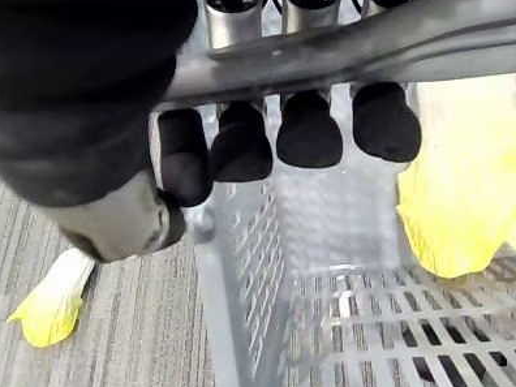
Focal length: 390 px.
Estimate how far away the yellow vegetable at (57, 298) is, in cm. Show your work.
Real span ≈ 9.4 cm
Endpoints: (39, 283), (77, 314)
Apparent span = √((77 − 39)² + (314 − 283)²) = 49 px
Depth = focal length × real span ÷ apparent span = 390 × 9.4 ÷ 49 = 74.8 cm
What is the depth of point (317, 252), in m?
0.344
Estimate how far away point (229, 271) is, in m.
0.203
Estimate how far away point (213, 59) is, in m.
0.103
